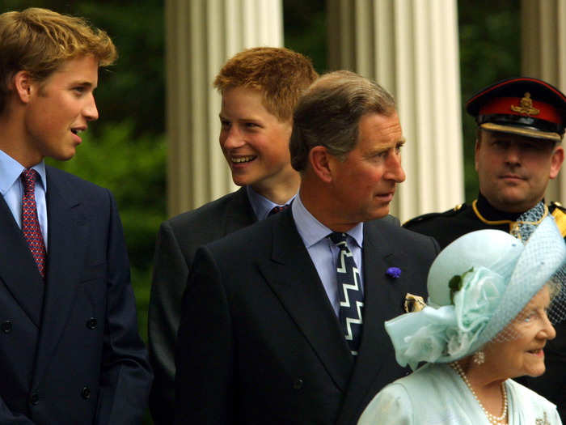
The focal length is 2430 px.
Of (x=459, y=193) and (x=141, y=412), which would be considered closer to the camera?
(x=141, y=412)

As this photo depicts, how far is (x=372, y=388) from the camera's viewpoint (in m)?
8.71

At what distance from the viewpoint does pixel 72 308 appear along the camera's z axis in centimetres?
934

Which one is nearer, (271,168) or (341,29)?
(271,168)

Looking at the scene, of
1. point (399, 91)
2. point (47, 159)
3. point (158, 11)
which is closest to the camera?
point (399, 91)

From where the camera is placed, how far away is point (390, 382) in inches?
348

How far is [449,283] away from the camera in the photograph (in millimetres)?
7734

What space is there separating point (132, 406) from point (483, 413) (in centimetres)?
204

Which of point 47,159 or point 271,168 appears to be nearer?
point 271,168

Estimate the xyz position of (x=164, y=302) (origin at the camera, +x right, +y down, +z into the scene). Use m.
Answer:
(-0.49, 0.37, 10.08)

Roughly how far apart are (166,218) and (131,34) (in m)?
3.57

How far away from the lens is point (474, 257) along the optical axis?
306 inches

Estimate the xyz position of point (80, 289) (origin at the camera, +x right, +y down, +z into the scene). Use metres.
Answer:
(-0.79, 0.30, 9.46)

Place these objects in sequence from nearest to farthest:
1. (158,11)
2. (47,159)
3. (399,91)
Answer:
(399,91) < (47,159) < (158,11)

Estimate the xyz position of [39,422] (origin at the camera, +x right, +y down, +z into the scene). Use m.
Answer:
(-0.90, 0.78, 8.99)

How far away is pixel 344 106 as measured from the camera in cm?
895

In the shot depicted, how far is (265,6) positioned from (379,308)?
338 inches

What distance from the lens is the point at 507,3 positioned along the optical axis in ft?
118

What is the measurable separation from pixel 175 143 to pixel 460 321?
1026 cm

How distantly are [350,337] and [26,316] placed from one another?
1228 millimetres

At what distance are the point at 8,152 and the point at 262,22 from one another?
798 cm

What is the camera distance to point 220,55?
1728cm

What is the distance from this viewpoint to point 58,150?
31.1 ft
